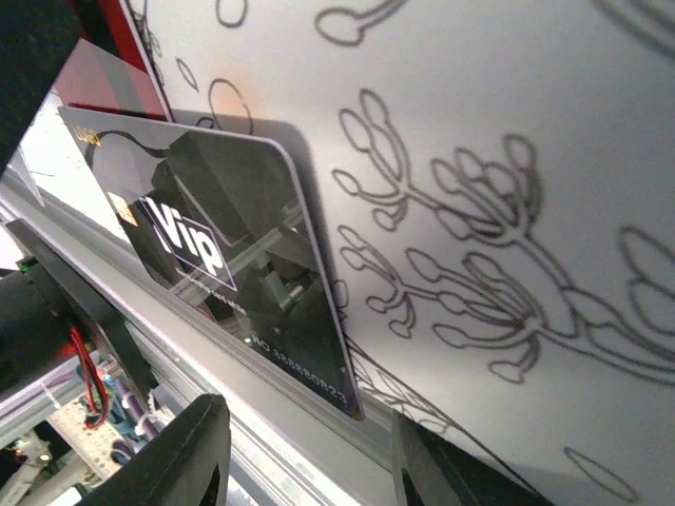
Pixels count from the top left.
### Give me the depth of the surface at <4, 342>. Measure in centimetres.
23.1cm

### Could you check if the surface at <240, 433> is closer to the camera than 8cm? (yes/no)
No

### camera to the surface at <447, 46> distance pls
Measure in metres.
0.034m

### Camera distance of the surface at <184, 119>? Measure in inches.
2.7in

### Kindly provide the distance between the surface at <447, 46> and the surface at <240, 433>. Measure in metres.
0.140m

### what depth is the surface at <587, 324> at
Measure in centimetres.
3.8cm

